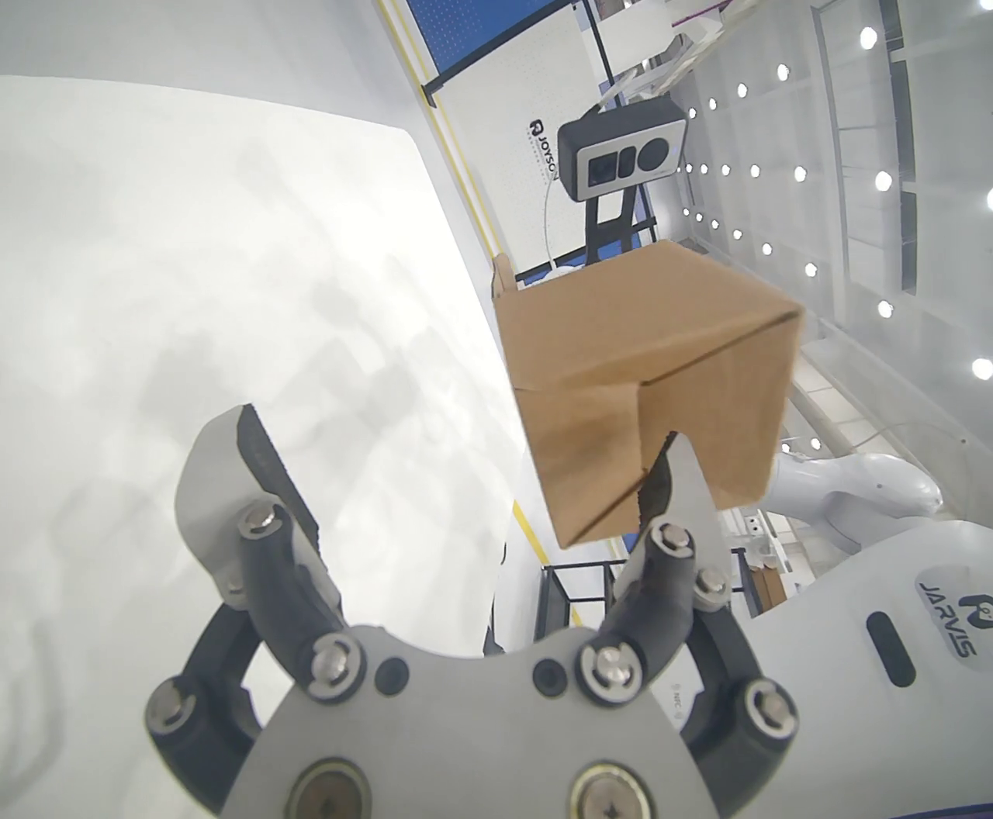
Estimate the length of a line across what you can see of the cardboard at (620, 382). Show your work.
Real size ≈ 7.9 cm
Edge pixels: (518, 404), (797, 345)
Apparent size = √((797 - 518)² + (404 - 345)²) = 285 px
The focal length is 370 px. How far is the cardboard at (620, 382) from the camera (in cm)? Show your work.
Depth = focal length · real size / apparent size = 370 · 7.9 / 285 = 10.3 cm
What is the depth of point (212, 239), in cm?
24.1
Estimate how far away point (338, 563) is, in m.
0.28
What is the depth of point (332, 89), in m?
1.50
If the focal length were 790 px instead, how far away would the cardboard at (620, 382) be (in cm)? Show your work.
Depth = focal length · real size / apparent size = 790 · 7.9 / 285 = 21.9 cm
